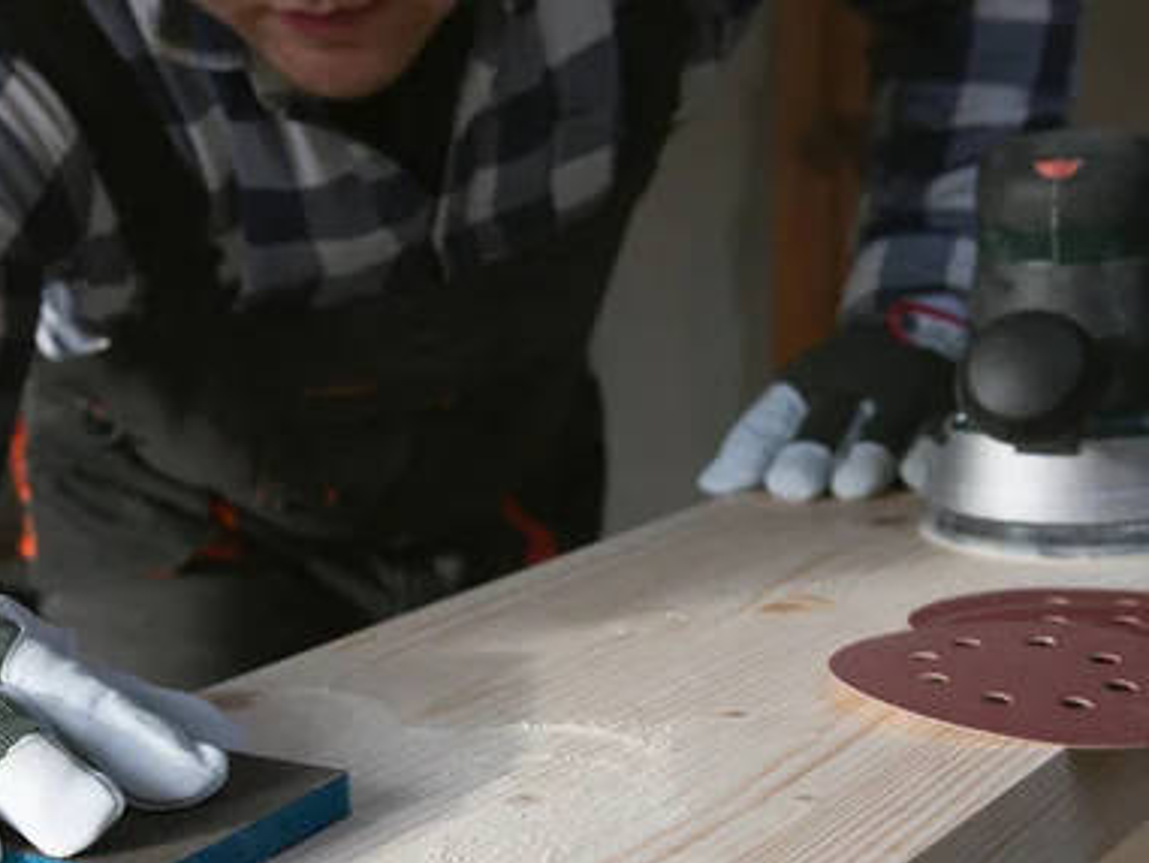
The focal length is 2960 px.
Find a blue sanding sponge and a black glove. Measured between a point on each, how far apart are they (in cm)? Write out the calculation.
Blue sanding sponge: at (188, 840), depth ≈ 94.8 cm
Black glove: at (848, 408), depth ≈ 142.5 cm
Gap in the image plane ≈ 35.2 cm
Depth gap = 142.5 - 94.8 = 47.7 cm
Total distance = sqrt(gap in the image plane^2 + depth gap^2) = sqrt(35.2^2 + 47.7^2) = 59.3 cm
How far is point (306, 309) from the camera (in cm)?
147.7
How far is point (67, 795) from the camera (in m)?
0.936
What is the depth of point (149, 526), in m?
1.660
